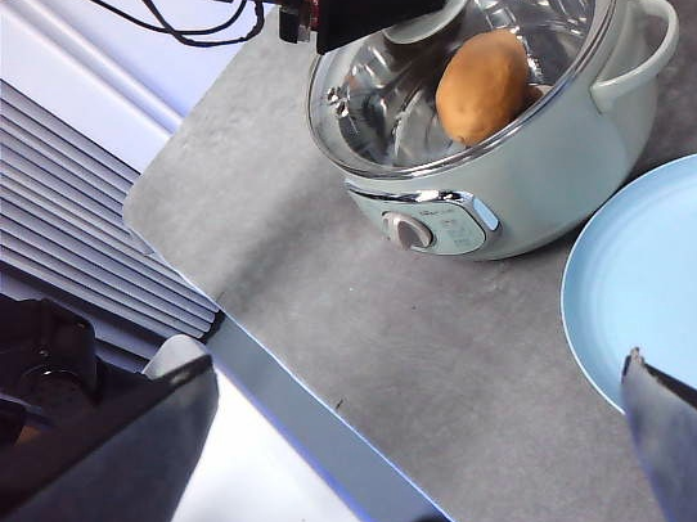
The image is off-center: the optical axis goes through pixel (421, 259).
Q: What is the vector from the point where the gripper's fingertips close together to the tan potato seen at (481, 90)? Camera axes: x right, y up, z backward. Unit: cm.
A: (4.4, 15.1, -29.6)
